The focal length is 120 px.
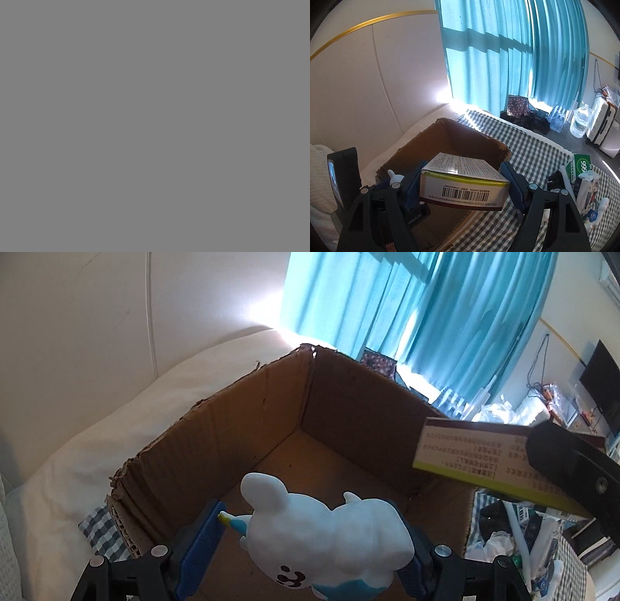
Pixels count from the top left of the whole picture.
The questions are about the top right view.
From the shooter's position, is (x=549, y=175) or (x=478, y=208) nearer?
(x=478, y=208)

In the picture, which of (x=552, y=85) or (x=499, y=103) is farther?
(x=552, y=85)

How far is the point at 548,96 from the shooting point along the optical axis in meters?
1.525

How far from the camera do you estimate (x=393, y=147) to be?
48.5cm

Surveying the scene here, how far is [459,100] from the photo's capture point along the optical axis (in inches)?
33.50

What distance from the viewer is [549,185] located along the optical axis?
25.8 centimetres

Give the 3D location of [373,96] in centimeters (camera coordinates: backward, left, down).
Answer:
(-36.8, 36.9, -13.7)

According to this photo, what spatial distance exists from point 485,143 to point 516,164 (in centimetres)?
16.1

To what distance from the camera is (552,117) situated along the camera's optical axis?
3.879 feet

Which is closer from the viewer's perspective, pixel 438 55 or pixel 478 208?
pixel 478 208

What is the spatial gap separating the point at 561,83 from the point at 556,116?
628mm

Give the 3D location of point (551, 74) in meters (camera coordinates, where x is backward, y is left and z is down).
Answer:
(-1.300, -1.310, -0.843)

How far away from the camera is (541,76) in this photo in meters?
1.439

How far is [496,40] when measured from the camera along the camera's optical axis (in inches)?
29.72

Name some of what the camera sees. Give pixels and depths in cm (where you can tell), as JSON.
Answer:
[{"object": "cardboard box", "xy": [446, 135], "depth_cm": 37.1}, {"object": "white suitcase", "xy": [601, 120]}, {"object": "tissue pack", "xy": [587, 186]}, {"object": "green packet", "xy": [581, 166]}, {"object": "grey checked cloth", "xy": [533, 151], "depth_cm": 36.1}, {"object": "carton", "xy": [465, 184], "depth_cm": 7.9}]

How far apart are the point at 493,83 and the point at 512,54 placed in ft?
1.745

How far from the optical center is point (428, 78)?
51.7 centimetres

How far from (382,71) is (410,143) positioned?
0.331 m
